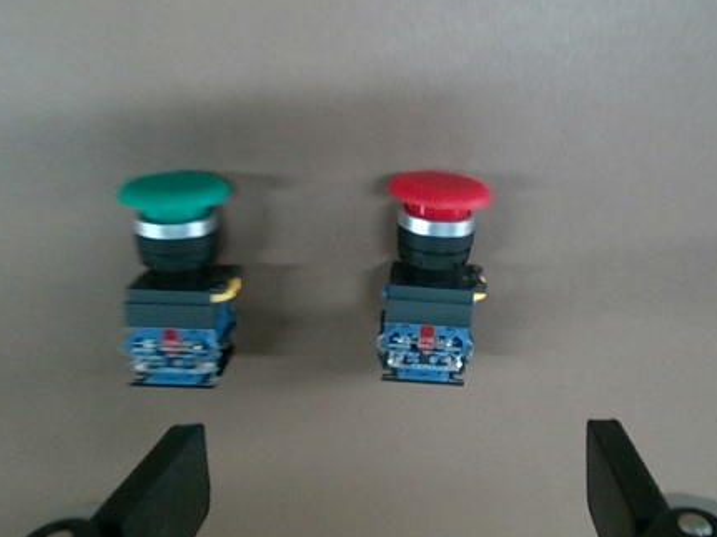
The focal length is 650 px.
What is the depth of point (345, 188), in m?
0.264
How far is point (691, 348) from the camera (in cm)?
28.2
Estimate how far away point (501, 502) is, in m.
0.295
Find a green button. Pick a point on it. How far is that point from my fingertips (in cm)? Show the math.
Where the fingertips would meet: at (397, 433), depth ≈ 16.4 cm
Green button: at (175, 197), depth ≈ 23.4 cm
Forward = object depth − fingertip depth = 23.4 − 16.4 = 7.0 cm
Right of the fingertips ≈ -8.5 cm
Down from the fingertips ≈ -6.0 cm
Distance = √(forward² + right² + down²) = √(7.0² + (-8.5)² + (-6.0)²) = 12.5 cm
